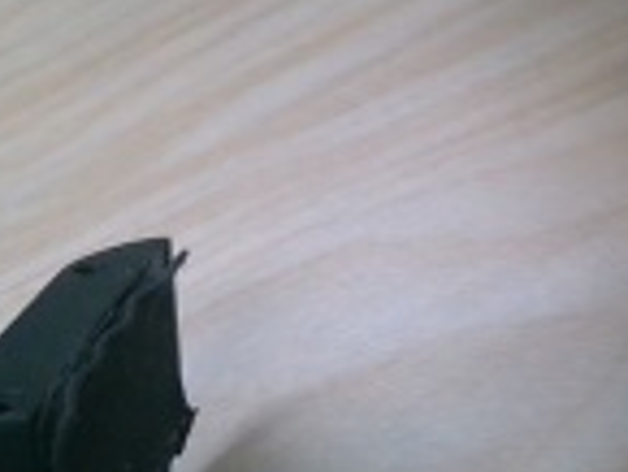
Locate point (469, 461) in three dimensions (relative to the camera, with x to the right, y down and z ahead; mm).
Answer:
(18, 26, 106)

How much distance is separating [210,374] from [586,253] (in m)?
0.050

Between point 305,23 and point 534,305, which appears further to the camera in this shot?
point 305,23

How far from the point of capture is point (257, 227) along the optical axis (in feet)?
0.422

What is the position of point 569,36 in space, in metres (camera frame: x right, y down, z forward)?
(0.038, -0.029, 0.137)

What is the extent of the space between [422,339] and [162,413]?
0.040 meters

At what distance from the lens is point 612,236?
118 millimetres

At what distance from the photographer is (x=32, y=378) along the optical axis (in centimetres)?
6.7

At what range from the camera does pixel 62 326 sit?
7.5 centimetres

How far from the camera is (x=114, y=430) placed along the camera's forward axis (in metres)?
0.074

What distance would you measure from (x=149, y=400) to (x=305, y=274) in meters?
0.044

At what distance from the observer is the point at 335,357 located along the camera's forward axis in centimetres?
11.6

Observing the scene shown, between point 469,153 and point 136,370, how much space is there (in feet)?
0.215

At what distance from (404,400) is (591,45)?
0.201 ft

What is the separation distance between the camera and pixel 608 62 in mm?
133

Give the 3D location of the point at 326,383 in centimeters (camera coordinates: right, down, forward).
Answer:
(0.2, 1.8, 11.4)

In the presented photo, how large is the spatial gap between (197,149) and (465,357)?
51 mm

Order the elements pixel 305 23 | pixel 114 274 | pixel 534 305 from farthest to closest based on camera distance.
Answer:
pixel 305 23, pixel 534 305, pixel 114 274

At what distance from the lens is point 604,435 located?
104 mm

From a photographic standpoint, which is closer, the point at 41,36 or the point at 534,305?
the point at 534,305

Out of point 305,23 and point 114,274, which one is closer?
point 114,274

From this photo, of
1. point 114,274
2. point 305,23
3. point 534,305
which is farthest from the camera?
point 305,23

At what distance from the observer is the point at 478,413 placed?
109mm
